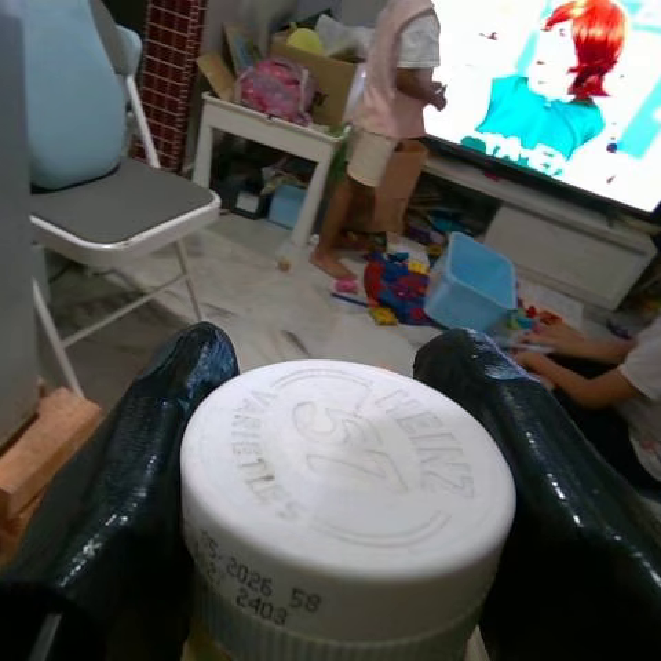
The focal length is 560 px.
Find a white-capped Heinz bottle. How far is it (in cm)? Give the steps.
Pixel: (347, 482)
Edges: (182, 510), (515, 510)
Size in pixels = 515 − 182 = 333 px
True size ≈ 3.5 cm
Distance from the camera = focal length × true size ÷ size in pixels = 560 × 3.5 ÷ 333 = 5.9 cm
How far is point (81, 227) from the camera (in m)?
0.937
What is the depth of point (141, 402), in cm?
7.1
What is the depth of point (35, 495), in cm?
81.4
